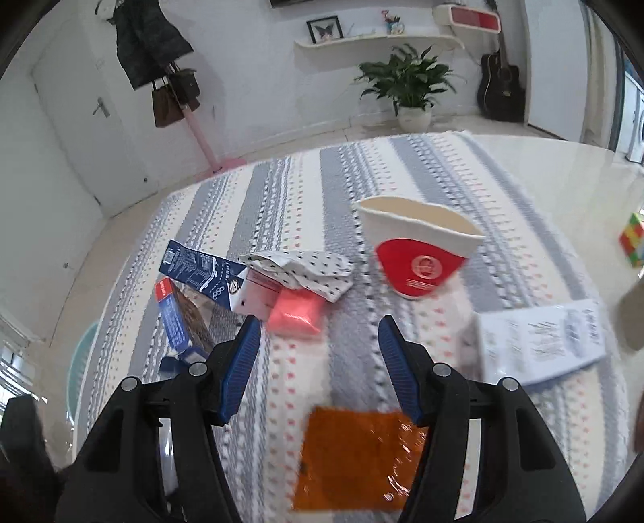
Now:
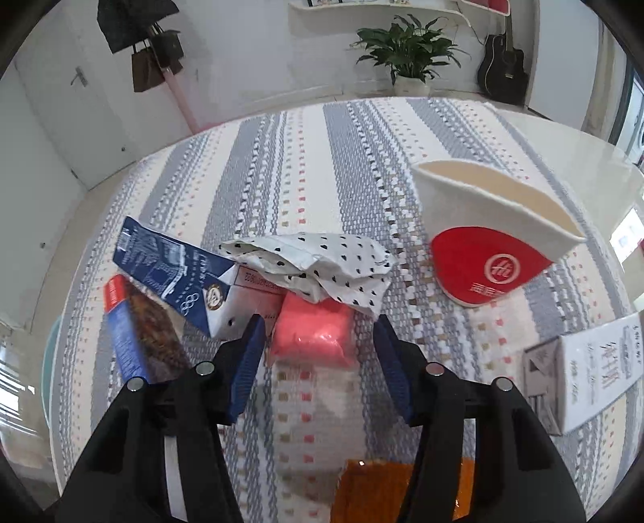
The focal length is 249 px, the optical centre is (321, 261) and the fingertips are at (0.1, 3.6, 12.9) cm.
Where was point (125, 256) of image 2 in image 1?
[170, 267]
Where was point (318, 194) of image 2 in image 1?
[310, 226]
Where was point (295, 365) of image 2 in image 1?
[285, 338]
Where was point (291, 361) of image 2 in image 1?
[282, 336]
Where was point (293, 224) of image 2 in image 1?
[291, 247]
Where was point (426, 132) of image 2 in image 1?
[399, 168]
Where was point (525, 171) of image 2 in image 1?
[487, 190]
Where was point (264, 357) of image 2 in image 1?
[265, 334]
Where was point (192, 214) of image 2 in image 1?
[217, 241]
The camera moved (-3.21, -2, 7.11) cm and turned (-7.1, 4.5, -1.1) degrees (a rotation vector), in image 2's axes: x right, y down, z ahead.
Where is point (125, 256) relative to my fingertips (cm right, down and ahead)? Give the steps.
Same point in image 1: (170, 267)
Lens distortion: too large to triangulate
Depth by eye: about 13.6 cm
Right of the camera: about -14.0 cm
Down from the camera: about -0.4 cm
From the fingertips = (right, down, depth) - fingertips = (-14.0, -0.4, 13.6) - (0.1, 3.6, 12.9) = (-14.1, -4.0, 0.7) cm
Between the fingers? no
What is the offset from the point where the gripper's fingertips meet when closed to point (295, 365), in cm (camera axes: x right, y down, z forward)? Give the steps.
Same point in image 1: (285, 338)
Lens distortion: small
Without the rotation = (285, 338) rotated by (7.1, -4.5, 1.1) degrees = (265, 305)
Shift in y = 305 - 365 = -60 px
Pixels from centre = 305 - 261 = 44 px
Depth = (focal length * move down - pixels from centre * move ahead) / shift = (249 * (-2) - 44 * 7.11) / (-60) = (-498 - 312.84) / (-60) = -810.84 / (-60) = 13.5 cm
Right of the camera: about -1.5 cm
Down from the camera: about 6.0 cm
From the fingertips = (right, down, depth) - fingertips = (-1.5, 6.0, 13.5) - (0.1, 3.6, 12.9) = (-1.6, 2.4, 0.6) cm
Between the fingers? no
